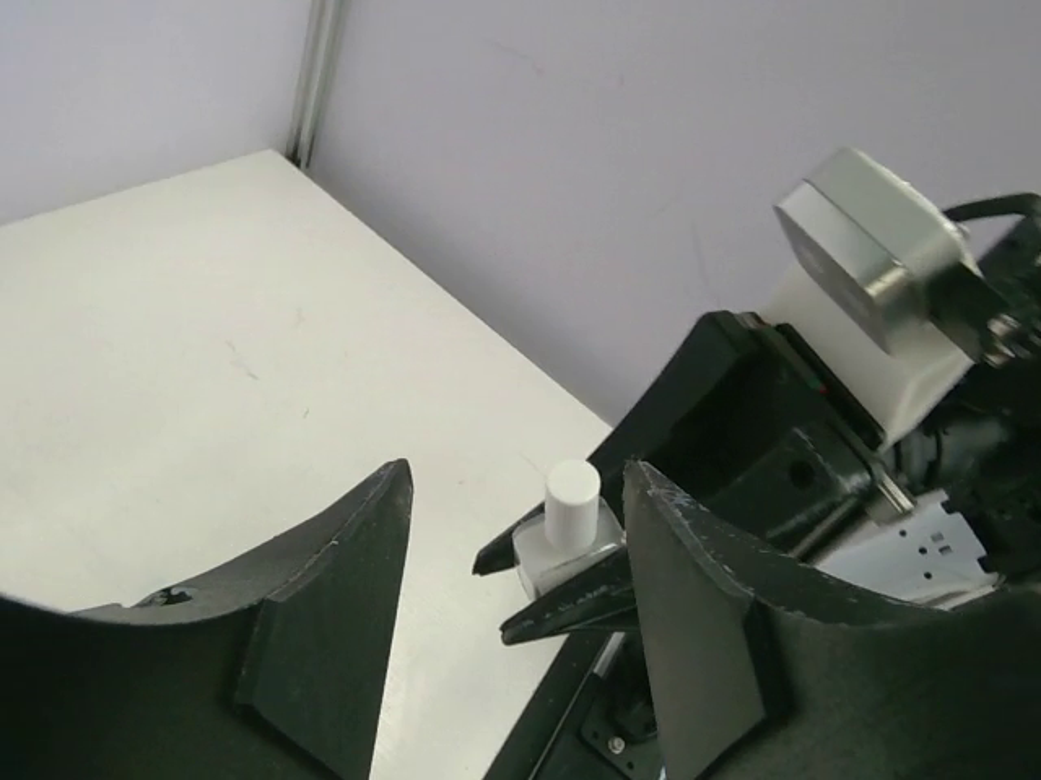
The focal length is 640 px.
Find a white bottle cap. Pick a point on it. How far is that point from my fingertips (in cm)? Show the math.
Where the fingertips would meet: at (514, 474), depth ≈ 14.9 cm
White bottle cap: at (573, 483), depth ≈ 19.3 cm
Ahead = object depth - fingertip depth = 19.3 - 14.9 = 4.4 cm
Right of the fingertips ≈ 1.7 cm
Down from the fingertips ≈ 0.8 cm
Total distance = √(ahead² + right² + down²) = √(4.4² + 1.7² + 0.8²) = 4.8 cm
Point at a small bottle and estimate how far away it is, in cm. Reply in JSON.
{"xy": [565, 540], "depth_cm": 20.4}
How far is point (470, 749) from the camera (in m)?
0.529
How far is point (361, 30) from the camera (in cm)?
79.0
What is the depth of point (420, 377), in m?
0.753
